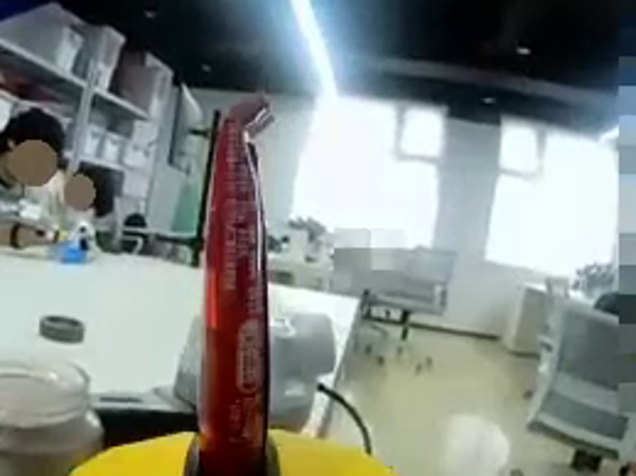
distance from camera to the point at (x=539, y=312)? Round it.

Close to 4.7 metres.

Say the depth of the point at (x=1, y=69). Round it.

3.1 metres or so.

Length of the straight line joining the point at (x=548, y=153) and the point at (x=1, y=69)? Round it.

Just about 5.0 metres.

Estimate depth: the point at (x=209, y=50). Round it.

Estimated at 4.7 metres.

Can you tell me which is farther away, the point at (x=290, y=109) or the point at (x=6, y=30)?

the point at (x=290, y=109)

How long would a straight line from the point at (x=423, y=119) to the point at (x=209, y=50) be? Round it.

~2.2 metres

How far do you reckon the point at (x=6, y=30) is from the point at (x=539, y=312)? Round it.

About 5.3 metres.

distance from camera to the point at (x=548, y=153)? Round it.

Maybe 4.9 metres.

